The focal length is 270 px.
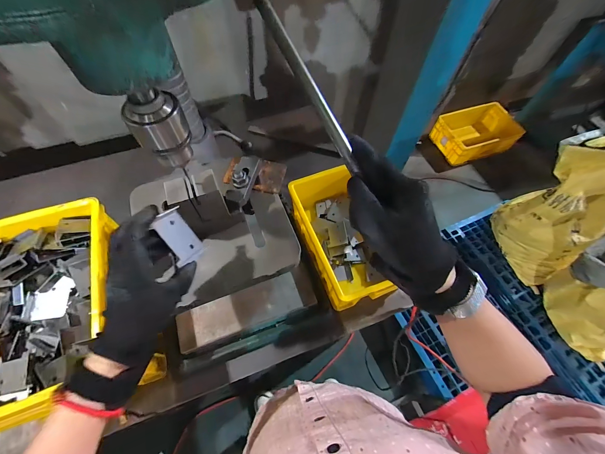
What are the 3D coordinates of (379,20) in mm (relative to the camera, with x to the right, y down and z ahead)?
(291, -786, 1032)

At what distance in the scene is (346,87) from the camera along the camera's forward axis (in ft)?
4.34

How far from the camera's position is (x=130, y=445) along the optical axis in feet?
3.66

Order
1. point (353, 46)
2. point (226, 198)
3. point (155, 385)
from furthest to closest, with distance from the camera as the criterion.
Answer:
point (353, 46)
point (155, 385)
point (226, 198)

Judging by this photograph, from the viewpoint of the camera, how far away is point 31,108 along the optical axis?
0.97 m

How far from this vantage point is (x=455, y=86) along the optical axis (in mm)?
1640

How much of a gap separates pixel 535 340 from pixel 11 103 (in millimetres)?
2252

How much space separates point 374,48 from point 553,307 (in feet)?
4.40

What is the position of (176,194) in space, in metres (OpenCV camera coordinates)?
(-0.175, -0.045, 0.375)

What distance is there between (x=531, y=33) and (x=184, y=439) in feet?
8.61

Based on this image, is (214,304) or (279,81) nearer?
(214,304)

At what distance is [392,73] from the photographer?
1121 mm

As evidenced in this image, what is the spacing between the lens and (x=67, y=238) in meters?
0.53

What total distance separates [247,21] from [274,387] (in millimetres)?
1471

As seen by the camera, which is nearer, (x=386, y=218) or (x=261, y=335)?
(x=386, y=218)

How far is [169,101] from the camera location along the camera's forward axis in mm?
278

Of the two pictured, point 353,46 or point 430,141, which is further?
point 430,141

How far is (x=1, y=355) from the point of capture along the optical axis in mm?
447

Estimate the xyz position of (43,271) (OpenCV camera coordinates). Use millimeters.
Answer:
(-503, 87, 527)

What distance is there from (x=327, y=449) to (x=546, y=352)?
1.42 metres

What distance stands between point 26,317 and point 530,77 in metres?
2.43

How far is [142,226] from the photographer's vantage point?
0.962 feet

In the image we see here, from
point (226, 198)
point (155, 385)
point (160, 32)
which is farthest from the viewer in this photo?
point (155, 385)
